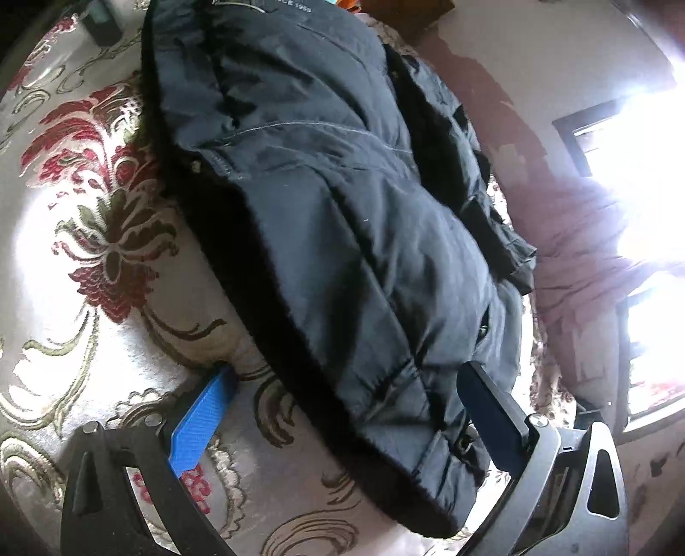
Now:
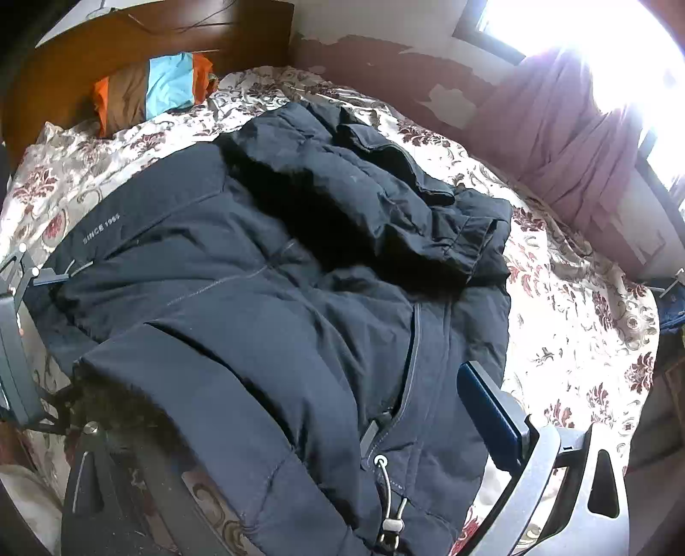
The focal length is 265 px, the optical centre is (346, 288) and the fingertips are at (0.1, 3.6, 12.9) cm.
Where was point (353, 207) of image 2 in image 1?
[466, 168]
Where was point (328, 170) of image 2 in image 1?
[459, 133]
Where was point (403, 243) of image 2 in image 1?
[484, 218]
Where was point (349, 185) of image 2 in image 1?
[468, 153]
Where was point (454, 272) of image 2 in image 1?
[508, 261]
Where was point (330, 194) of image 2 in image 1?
[457, 147]
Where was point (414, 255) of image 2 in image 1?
[489, 229]
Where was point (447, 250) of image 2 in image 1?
[508, 243]
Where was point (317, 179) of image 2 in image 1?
[452, 131]
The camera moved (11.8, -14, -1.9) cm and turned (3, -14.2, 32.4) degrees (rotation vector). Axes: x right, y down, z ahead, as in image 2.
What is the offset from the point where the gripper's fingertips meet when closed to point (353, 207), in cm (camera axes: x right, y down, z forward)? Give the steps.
Match in image 1: (466, 168)
Lens distortion: too large to triangulate
Depth by eye ≈ 30.5 cm
Right of the camera ≈ 0.8 cm
Down from the camera ≈ -9.7 cm
From the fingertips = (right, down, depth) − fingertips = (0.8, -9.7, 30.5) − (0.1, 3.6, 12.9) = (0.7, -13.3, 17.6) cm
Between the fingers? no
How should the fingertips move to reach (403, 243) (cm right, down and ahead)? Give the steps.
Match in image 1: (484, 218)
Lens distortion: too large to triangulate
Depth by eye ≈ 29.8 cm
Right of the camera ≈ 6.6 cm
Down from the camera ≈ -5.3 cm
From the fingertips = (right, down, depth) − fingertips = (6.6, -5.3, 29.8) − (0.1, 3.6, 12.9) = (6.5, -8.9, 16.9) cm
Between the fingers? no
